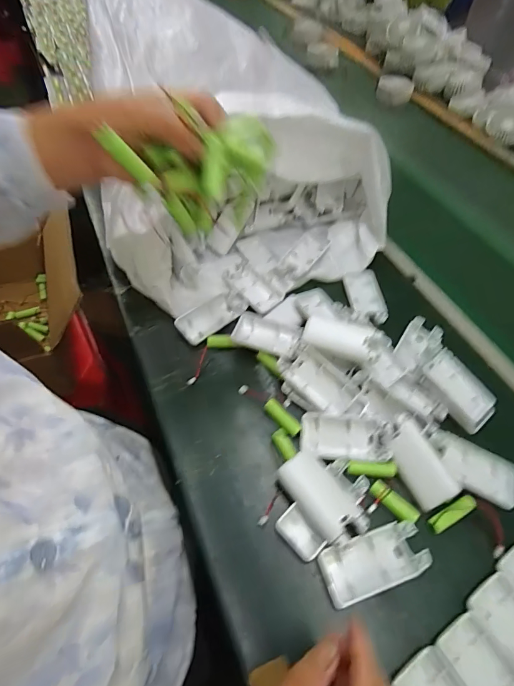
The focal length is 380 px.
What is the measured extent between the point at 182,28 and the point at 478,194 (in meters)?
0.635

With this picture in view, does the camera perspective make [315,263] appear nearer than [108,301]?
Yes

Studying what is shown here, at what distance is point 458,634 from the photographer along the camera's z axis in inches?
12.60

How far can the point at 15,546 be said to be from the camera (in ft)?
0.655

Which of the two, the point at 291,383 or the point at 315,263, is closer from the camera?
the point at 291,383

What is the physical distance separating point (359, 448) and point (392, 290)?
0.262 meters

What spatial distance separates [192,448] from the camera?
0.427 meters

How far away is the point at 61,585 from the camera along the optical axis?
209mm

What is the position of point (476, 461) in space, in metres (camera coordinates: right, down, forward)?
(0.229, 0.123, 0.395)

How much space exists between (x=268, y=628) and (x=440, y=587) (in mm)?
158

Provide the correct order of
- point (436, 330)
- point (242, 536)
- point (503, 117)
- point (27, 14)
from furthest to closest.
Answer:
point (27, 14) > point (503, 117) > point (436, 330) > point (242, 536)

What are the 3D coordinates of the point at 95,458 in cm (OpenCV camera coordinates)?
(-11.4, 8.2, 27.7)

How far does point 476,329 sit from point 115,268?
20.63 inches

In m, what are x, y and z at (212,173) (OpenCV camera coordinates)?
(-0.036, -0.138, 0.311)

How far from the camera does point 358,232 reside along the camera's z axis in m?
0.587

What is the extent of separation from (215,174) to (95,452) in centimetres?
23.5

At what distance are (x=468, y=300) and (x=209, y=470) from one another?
0.445 m

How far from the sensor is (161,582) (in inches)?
15.39

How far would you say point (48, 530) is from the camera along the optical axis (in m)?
0.214

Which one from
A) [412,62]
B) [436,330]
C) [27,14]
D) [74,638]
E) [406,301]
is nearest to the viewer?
[74,638]

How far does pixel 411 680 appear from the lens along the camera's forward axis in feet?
0.999

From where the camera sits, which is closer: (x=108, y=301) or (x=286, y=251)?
(x=286, y=251)

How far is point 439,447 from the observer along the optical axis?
39.9 cm
